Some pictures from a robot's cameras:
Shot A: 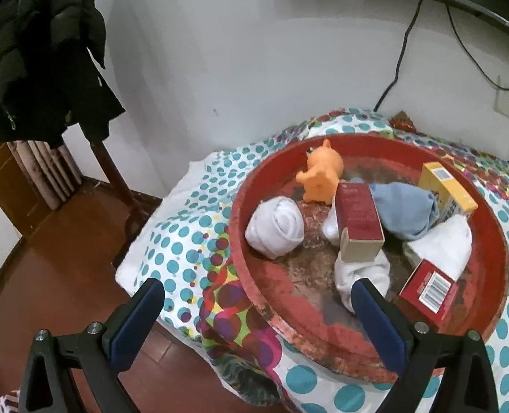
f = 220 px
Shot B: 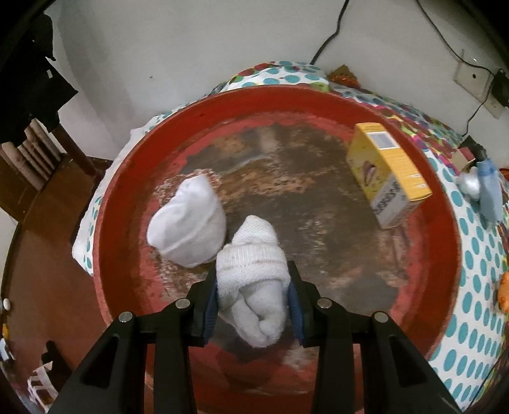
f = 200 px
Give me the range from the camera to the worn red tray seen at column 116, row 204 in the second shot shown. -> 14.8 cm.
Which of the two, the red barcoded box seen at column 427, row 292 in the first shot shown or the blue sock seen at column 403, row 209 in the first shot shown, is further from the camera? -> The blue sock.
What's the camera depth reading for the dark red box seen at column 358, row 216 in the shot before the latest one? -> 15.3 cm.
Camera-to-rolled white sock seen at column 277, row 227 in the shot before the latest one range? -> 19.0 cm.
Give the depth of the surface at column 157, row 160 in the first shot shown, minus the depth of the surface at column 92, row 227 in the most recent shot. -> 62.0 cm.
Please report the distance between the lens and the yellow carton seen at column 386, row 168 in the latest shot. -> 12.4 cm.
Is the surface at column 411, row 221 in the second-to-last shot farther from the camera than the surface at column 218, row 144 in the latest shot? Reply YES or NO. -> NO.
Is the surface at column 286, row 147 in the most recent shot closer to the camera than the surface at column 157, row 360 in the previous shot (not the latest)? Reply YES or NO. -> YES.
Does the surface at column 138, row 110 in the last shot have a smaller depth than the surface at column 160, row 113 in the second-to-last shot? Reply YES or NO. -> YES.
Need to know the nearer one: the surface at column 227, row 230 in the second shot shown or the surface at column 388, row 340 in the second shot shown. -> The surface at column 388, row 340 in the second shot shown.
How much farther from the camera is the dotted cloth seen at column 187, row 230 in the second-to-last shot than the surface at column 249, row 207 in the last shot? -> 23.1 cm.
